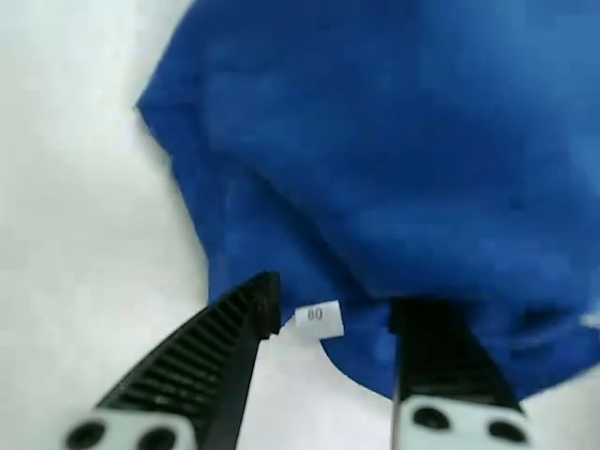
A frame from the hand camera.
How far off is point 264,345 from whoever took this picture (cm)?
19.0 cm

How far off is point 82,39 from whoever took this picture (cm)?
17.4 cm

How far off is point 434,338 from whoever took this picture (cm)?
9.8 cm

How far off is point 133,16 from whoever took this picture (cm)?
17.1 cm

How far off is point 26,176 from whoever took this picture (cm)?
18.5 cm

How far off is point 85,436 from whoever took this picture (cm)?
7.2 cm

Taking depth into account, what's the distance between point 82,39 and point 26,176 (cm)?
6.3 cm

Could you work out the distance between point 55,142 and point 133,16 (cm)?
6.2 cm

